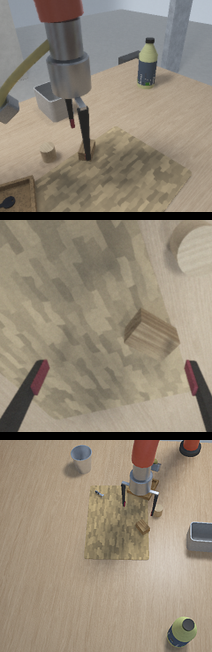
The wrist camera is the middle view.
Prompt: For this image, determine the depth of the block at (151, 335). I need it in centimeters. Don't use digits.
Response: nineteen centimetres

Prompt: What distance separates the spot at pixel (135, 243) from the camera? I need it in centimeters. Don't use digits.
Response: seventeen centimetres

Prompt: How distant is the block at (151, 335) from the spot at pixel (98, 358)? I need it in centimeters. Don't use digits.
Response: nine centimetres

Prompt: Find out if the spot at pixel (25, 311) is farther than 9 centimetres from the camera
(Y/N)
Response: Y

